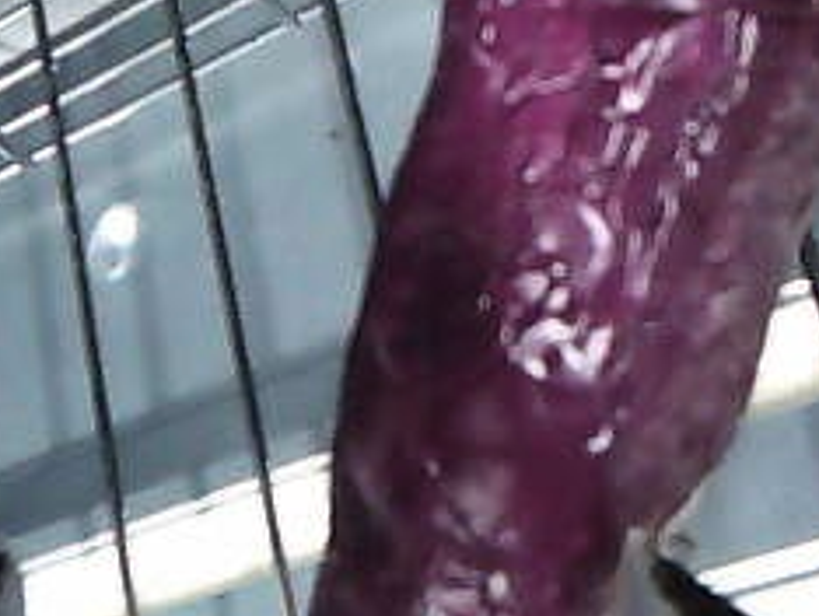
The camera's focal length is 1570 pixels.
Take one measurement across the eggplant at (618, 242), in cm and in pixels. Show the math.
Physical span ≈ 3.4 cm
Edges: (394, 194), (780, 277)
Span in pixels = sqrt((780 - 394)^2 + (277 - 194)^2) = 395 px
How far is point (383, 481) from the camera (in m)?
0.140
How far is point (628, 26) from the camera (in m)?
0.127
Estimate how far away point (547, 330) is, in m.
0.132
